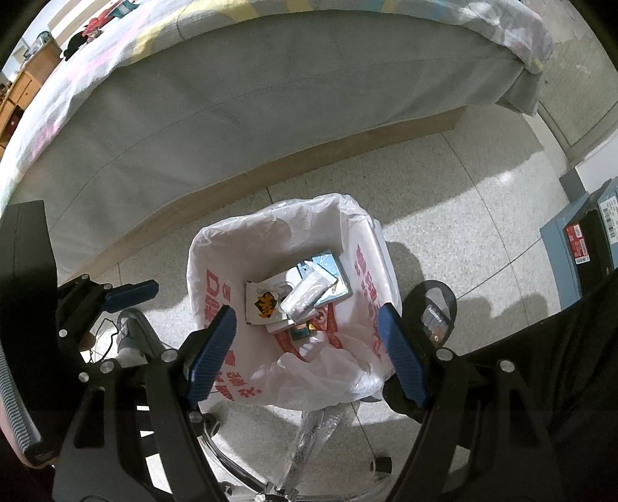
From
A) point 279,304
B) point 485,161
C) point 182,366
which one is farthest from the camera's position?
point 485,161

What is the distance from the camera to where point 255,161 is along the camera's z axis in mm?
308

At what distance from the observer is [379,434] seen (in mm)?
391

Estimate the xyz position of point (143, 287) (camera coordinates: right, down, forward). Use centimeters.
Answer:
(-13.5, 3.2, 15.8)

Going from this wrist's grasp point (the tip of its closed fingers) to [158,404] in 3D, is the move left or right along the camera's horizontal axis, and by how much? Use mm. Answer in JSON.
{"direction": "left", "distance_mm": 46}

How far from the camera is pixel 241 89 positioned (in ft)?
0.591

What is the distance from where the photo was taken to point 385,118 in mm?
311

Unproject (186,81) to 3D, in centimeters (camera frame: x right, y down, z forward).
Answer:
(-10.1, -13.8, 14.1)

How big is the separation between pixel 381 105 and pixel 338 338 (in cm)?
36.5

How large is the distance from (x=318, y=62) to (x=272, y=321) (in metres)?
0.379

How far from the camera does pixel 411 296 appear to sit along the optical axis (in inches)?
17.05

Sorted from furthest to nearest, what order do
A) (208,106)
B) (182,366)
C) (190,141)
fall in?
(190,141)
(208,106)
(182,366)

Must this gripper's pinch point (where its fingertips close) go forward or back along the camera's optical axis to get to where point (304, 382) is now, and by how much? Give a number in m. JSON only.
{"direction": "forward", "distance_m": 0.103}

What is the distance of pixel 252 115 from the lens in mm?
222

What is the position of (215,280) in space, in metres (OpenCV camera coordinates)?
(-0.129, 0.045, 0.309)

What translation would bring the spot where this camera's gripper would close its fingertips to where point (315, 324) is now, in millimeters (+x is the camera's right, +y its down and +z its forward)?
(11, 103, 294)

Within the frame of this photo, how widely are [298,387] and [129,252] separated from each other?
560 millimetres

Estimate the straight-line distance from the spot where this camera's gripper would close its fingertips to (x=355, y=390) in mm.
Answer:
154

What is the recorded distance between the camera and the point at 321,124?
0.923ft

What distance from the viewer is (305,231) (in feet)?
0.997

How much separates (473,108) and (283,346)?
87.0 centimetres

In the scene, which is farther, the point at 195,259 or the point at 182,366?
the point at 195,259

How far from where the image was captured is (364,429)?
0.397m

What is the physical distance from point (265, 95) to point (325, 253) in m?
0.270

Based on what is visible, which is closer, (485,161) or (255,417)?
(255,417)

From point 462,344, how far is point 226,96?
1.960ft

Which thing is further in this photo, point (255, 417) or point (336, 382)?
point (255, 417)
